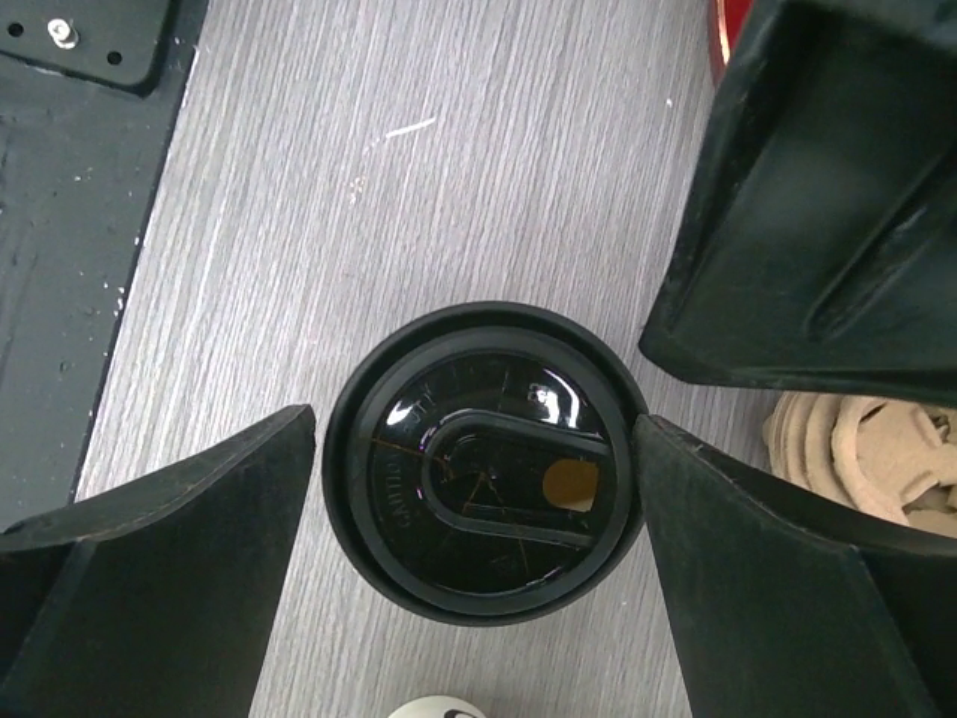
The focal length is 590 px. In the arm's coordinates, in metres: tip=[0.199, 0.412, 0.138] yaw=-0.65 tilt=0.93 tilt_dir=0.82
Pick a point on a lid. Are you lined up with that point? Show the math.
Lid: pixel (480, 489)
Spot straight below the gripper: (469, 429)
Error right in the picture ≈ 0.002 m
Error up in the picture ≈ -0.015 m
Picture right, in the arm's axes = (cos(yaw), sin(yaw)) = (cos(-0.65), sin(-0.65)) = (0.796, -0.605)
Picture up, in the arm's axes = (-sin(yaw), cos(yaw)) = (0.605, 0.796)
Move = error right · picture right + error up · picture up = 0.002 · (0.796, -0.605) + (-0.015) · (0.605, 0.796) = (-0.007, -0.013) m
Target = tip + move = (0.199, 0.412) + (-0.007, -0.013) = (0.192, 0.399) m
Length of the move = √((-0.007)² + (-0.013)²) = 0.015 m
Lined up (within 0.02 m)? 0.015 < 0.02, so yes
